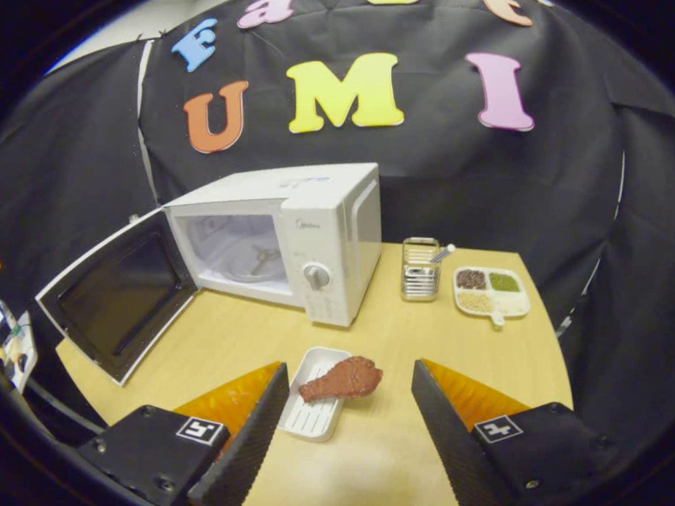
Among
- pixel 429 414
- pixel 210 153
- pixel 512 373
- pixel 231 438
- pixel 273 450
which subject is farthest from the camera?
pixel 210 153

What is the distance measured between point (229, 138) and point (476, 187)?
33.71 inches

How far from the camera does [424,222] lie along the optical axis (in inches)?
30.72

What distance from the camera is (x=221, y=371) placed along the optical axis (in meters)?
0.370

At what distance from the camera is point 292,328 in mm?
463

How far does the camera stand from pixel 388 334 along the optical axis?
1.403ft

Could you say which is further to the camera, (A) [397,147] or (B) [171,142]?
(B) [171,142]

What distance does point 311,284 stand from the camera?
39.3 cm

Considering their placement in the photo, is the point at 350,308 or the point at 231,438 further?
the point at 350,308

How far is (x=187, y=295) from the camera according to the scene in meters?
0.557

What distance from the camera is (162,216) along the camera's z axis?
482 mm

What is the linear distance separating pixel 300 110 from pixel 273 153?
190 millimetres

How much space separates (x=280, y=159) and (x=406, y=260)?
0.567 meters

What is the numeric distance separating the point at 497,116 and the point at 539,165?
0.210 meters

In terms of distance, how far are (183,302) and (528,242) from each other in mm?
1049

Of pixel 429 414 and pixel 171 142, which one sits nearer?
pixel 429 414

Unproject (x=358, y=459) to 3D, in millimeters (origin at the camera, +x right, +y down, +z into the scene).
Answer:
(26, 291, 221)

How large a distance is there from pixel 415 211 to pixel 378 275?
1.016 feet

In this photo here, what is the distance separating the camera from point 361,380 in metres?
0.261

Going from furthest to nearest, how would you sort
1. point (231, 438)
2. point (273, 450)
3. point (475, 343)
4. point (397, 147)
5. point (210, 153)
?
point (210, 153) > point (397, 147) > point (475, 343) > point (273, 450) > point (231, 438)

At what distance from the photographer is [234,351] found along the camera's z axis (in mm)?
413

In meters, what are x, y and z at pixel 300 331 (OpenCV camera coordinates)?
(-0.068, 0.164, 0.453)

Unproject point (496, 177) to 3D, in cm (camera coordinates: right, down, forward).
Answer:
(47.4, -26.3, 63.8)
